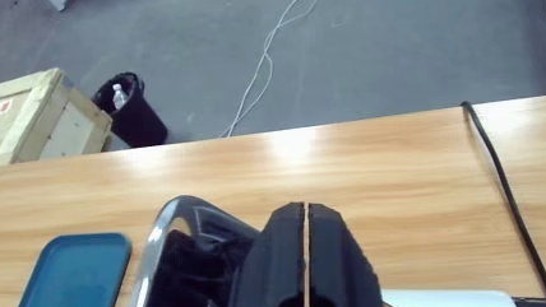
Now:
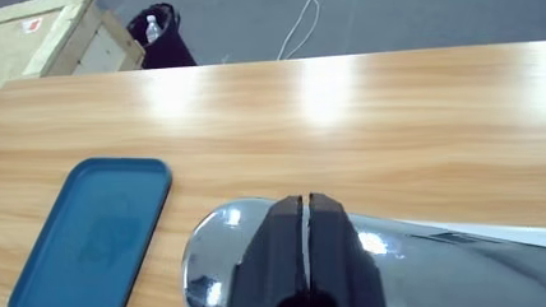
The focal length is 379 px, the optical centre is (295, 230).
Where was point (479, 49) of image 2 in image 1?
[372, 121]
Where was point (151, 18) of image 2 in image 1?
[116, 86]
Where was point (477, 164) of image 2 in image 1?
[374, 218]
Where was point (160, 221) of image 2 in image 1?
[122, 286]
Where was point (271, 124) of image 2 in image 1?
[212, 195]
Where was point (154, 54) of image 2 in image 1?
[121, 120]
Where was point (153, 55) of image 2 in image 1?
[120, 121]
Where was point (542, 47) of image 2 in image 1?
[420, 117]
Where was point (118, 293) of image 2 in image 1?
out of view
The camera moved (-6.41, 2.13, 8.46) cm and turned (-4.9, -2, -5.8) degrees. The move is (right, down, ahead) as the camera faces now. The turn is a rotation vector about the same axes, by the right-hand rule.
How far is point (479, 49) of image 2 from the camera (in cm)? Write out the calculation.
Same point in image 1: (372, 121)
Lens distortion: small
Without the rotation = (372, 121) rotated by (4.9, 2, 5.8) degrees = (401, 93)
Disparity in x = 401 − 479 = -78 px
Pixels from centre = 401 − 295 = 106 px
Depth = (focal length × move right − pixels from centre × move ahead) / disparity = (379 × (-6.41) − 106 × 8.46) / (-78) = (-2429.39 − 896.76) / (-78) = -3326.15 / (-78) = 42.6 cm
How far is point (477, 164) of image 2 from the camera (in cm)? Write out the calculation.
Same point in image 1: (374, 218)
Lens distortion: small
Without the rotation = (374, 218) rotated by (4.9, 2, 5.8) degrees = (391, 194)
Disparity in x = 391 − 477 = -86 px
Pixels from centre = 391 − 295 = 96 px
Depth = (focal length × move right − pixels from centre × move ahead) / disparity = (379 × (-6.41) − 96 × 8.46) / (-86) = (-2429.39 − 812.16) / (-86) = -3241.55 / (-86) = 37.7 cm
